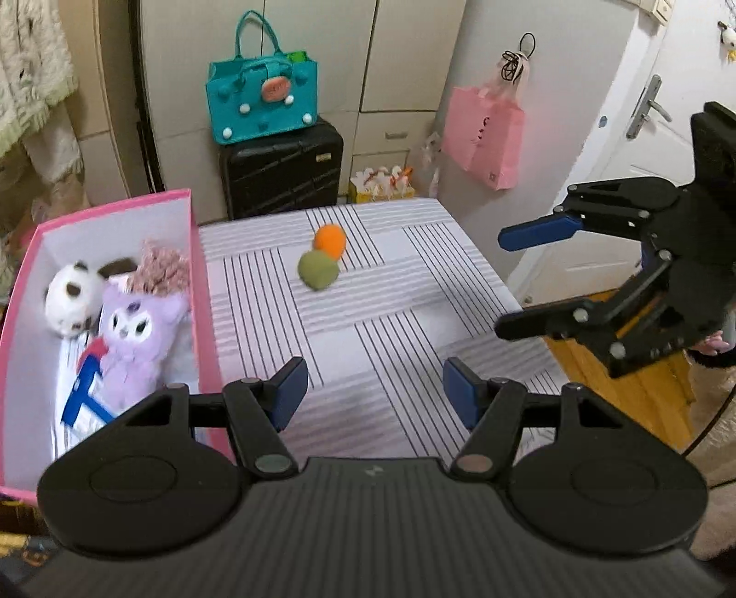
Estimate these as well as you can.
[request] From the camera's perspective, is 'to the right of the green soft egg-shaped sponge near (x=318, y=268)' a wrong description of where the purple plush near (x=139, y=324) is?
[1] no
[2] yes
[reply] [2] yes
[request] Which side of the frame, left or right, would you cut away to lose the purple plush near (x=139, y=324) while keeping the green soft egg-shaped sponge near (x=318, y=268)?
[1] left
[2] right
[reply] [1] left
